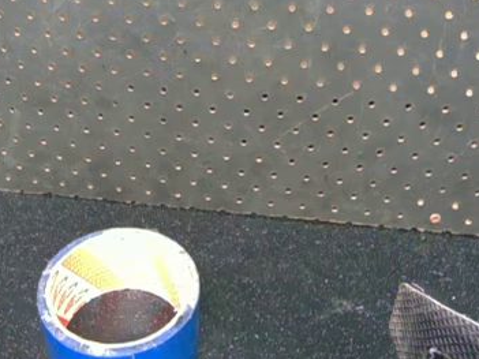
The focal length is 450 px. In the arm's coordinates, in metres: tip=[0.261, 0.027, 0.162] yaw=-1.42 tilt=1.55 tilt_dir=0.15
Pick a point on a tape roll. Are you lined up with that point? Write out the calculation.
Tape roll: pixel (118, 313)
Spot straight below the gripper: below the picture
Error right in the picture ≈ -0.044 m
Error up in the picture ≈ 0.123 m
Picture right, in the arm's axes = (cos(yaw), sin(yaw)) = (cos(-1.42), sin(-1.42)) = (0.150, -0.989)
Picture up, in the arm's axes = (-sin(yaw), cos(yaw)) = (0.989, 0.150)
Move = error right · picture right + error up · picture up = -0.044 · (0.150, -0.989) + 0.123 · (0.989, 0.150) = (0.115, 0.062) m
Goal = tip + move = (0.261, 0.027) + (0.115, 0.062) = (0.376, 0.089) m
Length of the move = √(0.115² + 0.062²) = 0.131 m
Lined up (within 0.02 m)? 0.131 ≥ 0.02, so no
